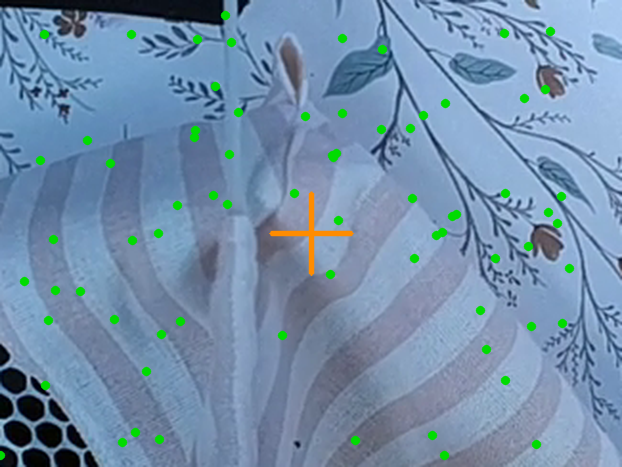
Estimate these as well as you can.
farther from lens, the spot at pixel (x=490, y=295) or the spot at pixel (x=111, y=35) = the spot at pixel (x=111, y=35)
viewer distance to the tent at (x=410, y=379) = 0.131 metres
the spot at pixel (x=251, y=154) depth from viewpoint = 0.132 metres
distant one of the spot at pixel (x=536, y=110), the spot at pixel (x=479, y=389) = the spot at pixel (x=536, y=110)
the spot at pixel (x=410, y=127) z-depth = 0.246 metres
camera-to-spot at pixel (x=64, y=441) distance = 0.167 metres
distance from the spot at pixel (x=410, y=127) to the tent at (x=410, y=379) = 0.135 metres
